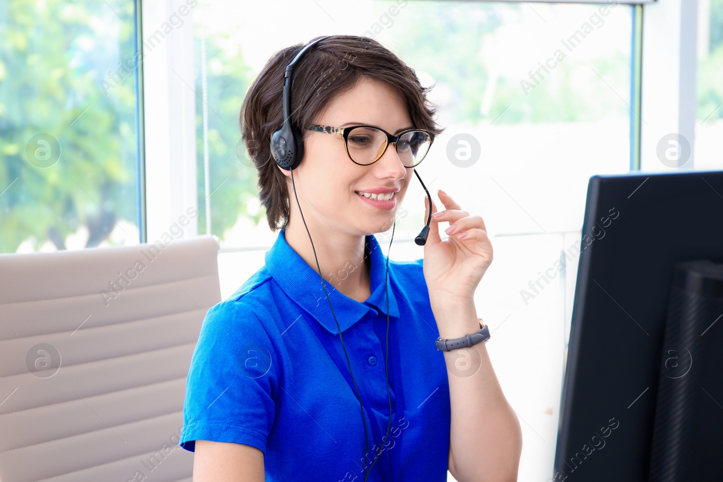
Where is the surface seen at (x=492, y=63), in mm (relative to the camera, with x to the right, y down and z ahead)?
(473, -641, 2452)

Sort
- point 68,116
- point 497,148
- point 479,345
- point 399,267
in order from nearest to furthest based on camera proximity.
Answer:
point 479,345 → point 399,267 → point 68,116 → point 497,148

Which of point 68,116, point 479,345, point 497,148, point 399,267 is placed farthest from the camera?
point 497,148

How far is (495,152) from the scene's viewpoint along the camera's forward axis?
2.48 metres

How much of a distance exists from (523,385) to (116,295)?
1829 millimetres

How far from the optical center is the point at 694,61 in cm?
251

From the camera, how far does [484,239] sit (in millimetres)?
1105

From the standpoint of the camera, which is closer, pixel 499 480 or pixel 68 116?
pixel 499 480

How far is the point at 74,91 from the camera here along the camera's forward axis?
6.53 feet

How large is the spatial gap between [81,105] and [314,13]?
76 cm

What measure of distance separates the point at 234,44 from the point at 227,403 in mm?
1430

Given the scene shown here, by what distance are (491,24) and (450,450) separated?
1.72 meters

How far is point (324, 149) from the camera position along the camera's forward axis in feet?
3.57

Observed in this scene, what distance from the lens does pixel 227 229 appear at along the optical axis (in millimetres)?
2181

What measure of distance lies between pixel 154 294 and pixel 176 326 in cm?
8

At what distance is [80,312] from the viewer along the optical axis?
1255 millimetres

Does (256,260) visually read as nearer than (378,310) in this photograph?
No

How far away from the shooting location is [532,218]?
2.55 meters

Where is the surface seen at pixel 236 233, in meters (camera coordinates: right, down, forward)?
(-0.41, -0.02, 2.21)

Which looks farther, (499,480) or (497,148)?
(497,148)

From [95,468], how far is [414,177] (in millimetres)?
1482

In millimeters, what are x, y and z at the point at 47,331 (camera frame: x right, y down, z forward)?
(-568, 163, 1213)

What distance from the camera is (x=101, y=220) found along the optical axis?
6.85 feet
